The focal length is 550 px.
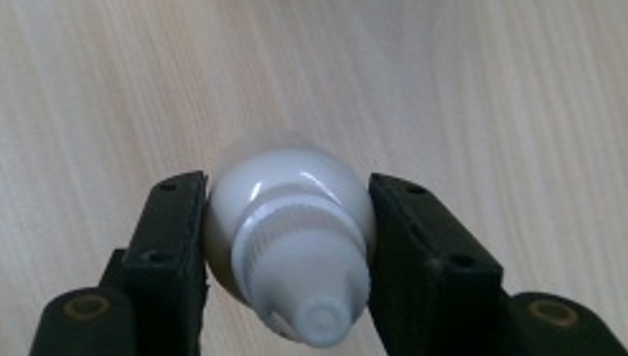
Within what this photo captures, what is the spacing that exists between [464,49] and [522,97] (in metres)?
0.033

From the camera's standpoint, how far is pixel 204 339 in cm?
21.9

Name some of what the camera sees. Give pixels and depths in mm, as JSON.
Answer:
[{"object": "small white bottle", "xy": [286, 235], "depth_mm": 74}]

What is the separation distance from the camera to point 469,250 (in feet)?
0.258

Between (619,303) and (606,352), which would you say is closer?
(606,352)

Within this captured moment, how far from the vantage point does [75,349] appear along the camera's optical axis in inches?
2.29

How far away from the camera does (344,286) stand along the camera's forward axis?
0.069m

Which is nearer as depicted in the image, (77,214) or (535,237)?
(77,214)

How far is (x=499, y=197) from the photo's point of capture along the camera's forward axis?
248 mm

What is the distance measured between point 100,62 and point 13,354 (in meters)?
0.117

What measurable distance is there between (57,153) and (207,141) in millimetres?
57

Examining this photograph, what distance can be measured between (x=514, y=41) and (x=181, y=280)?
0.684 feet

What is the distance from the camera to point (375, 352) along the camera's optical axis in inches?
9.44

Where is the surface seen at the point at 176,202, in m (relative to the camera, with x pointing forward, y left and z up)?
(0.092, 0.023, -0.004)

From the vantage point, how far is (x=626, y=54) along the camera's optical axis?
255mm

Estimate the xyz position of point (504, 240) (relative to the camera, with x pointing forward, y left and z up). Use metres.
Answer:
(0.251, -0.080, -0.027)

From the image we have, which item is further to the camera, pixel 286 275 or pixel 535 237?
pixel 535 237

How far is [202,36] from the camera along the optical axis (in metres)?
0.206
